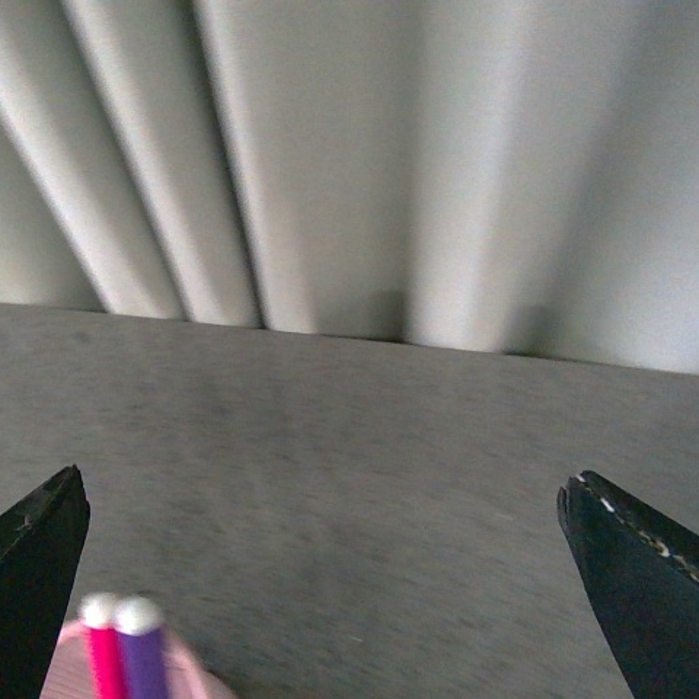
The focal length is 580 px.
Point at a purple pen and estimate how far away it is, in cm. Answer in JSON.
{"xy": [139, 618], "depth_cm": 20.0}
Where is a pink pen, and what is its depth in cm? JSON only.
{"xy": [96, 610], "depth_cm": 20.5}
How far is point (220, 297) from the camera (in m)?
0.410
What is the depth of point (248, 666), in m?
0.295
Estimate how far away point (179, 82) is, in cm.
28.1
